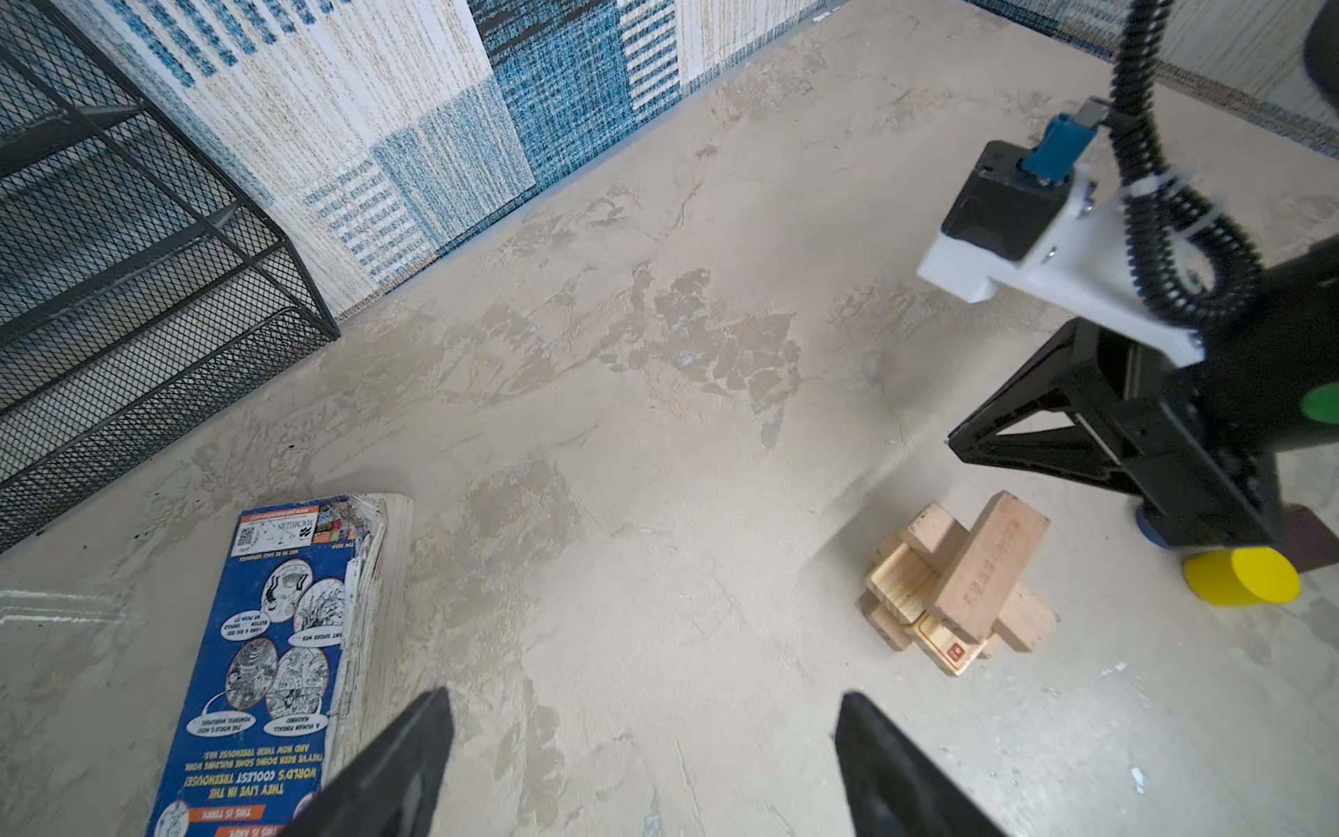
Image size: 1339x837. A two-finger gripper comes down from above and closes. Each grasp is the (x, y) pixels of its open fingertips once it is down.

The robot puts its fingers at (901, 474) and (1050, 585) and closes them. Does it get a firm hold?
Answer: Yes

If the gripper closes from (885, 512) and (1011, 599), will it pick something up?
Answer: Yes

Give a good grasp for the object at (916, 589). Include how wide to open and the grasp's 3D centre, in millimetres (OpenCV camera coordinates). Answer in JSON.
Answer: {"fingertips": [[879, 522], [1004, 611]], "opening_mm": 72, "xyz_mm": [170, 87, 269]}

